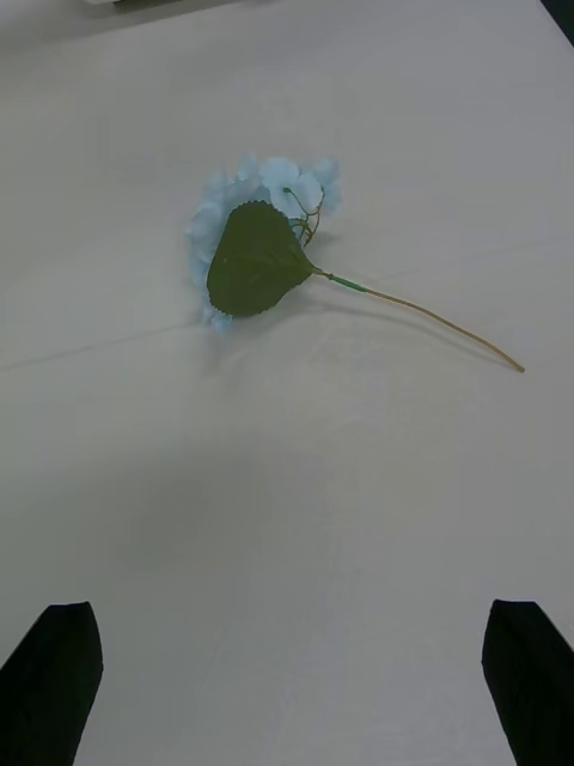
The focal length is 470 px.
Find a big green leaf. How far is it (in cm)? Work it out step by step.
Pixel: (254, 260)
Opposite edges: (207, 288), (293, 232)
Size in the image = sqrt((293 - 207)^2 + (288 - 232)^2) = 103 px
True size ≈ 8.3 cm
Depth = focal length * true size / size in the image = 470 * 8.3 / 103 = 37.9 cm
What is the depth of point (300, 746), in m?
0.29
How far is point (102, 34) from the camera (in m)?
0.58
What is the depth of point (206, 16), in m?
0.57
